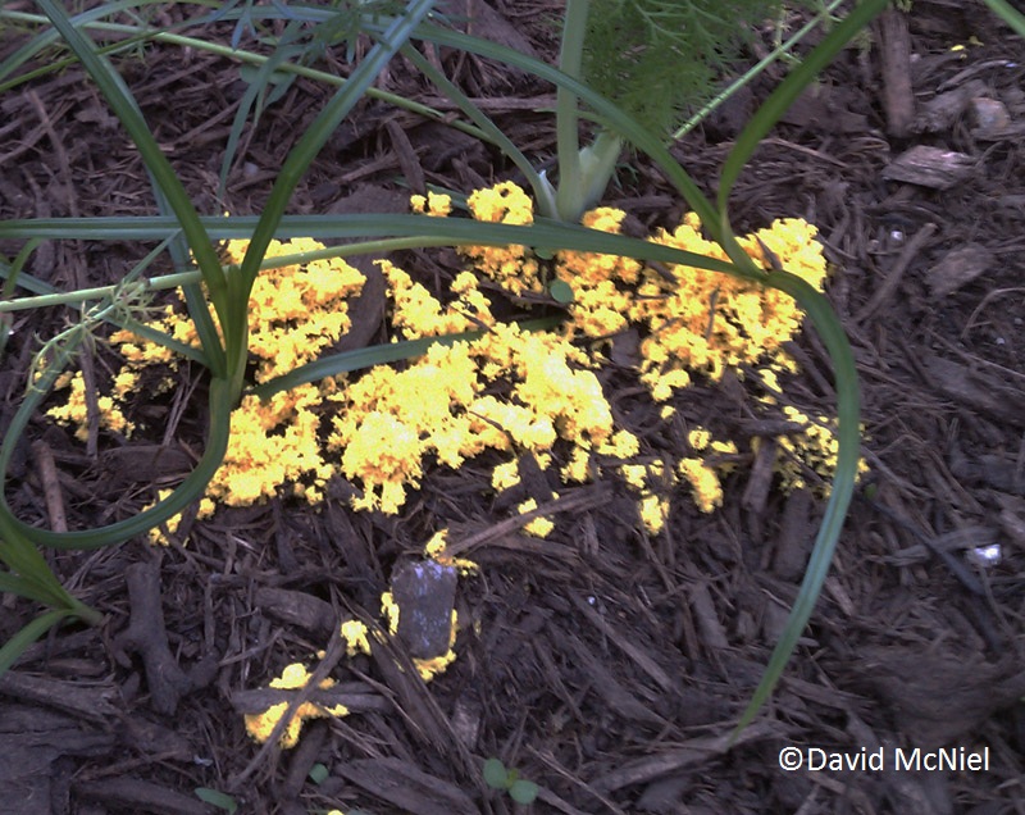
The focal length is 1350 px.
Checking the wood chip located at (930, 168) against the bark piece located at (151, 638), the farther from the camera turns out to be the wood chip.
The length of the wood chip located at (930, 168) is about 4.2 cm.
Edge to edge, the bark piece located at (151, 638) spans 2.0 cm.
